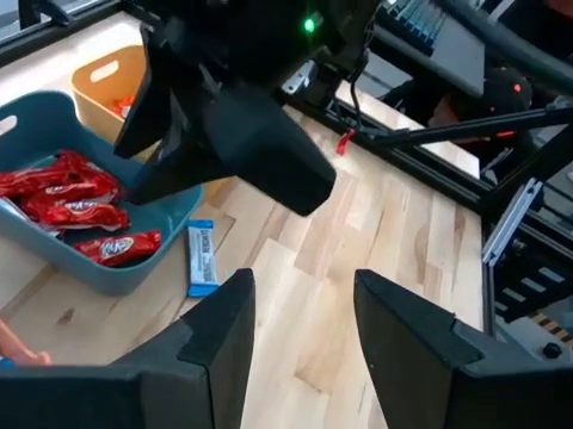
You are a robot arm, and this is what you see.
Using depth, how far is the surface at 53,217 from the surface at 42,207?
I'd say 2.4 centimeters.
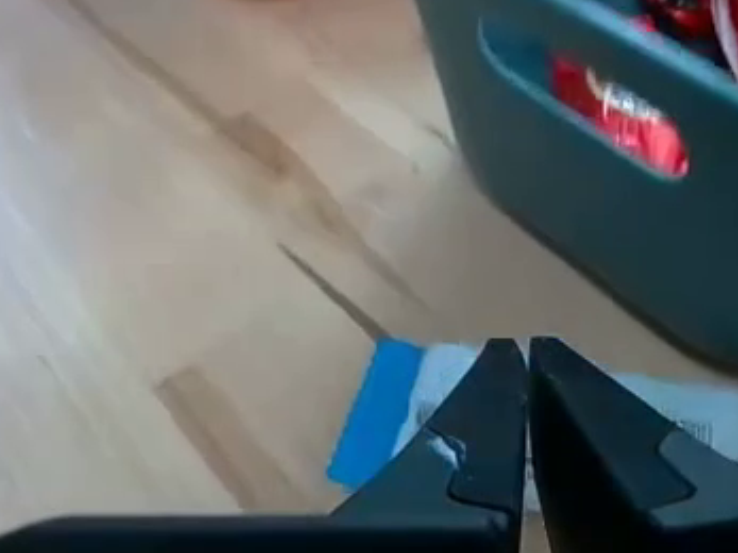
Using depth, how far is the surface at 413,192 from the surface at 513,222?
I'd say 2.9 centimeters.
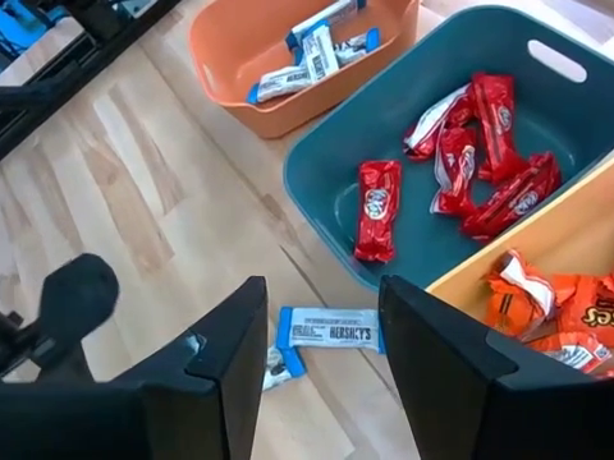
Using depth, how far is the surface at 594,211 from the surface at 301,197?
I'd say 19.2 centimeters.
